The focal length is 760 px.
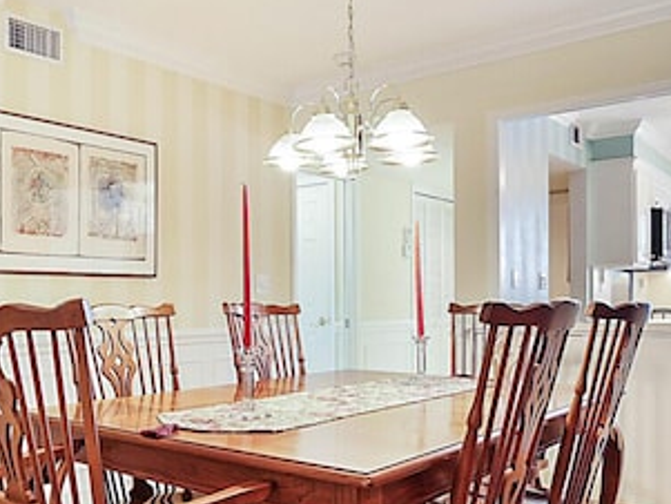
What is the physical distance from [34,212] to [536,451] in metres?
2.50

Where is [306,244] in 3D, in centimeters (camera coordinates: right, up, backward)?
(-24, 5, -570)

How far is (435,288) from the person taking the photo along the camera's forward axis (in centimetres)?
680

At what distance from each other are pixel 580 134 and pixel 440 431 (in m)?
3.89

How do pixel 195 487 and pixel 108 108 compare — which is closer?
pixel 195 487

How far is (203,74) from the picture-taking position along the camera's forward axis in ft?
14.7

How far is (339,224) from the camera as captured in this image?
5.49 m

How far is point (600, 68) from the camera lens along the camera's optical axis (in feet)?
13.6

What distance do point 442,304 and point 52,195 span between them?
405cm

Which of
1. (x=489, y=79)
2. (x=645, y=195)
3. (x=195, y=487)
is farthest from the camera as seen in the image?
(x=645, y=195)

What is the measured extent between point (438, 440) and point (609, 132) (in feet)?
13.3

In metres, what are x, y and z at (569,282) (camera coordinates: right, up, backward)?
(1.61, -0.23, -5.84)

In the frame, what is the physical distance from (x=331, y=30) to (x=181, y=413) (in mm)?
2663

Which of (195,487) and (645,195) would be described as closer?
(195,487)

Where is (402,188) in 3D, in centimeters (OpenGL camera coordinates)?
(50, 50, -640)

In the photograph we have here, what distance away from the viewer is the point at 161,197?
4.18m

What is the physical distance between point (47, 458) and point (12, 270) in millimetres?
2272

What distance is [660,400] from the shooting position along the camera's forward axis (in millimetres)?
3860

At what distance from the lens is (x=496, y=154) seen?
4.41m

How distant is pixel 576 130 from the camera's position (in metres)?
5.32

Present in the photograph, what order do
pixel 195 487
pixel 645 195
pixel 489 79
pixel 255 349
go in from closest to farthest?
pixel 195 487, pixel 255 349, pixel 489 79, pixel 645 195

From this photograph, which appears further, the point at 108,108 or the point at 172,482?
the point at 108,108

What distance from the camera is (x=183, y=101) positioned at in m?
4.38
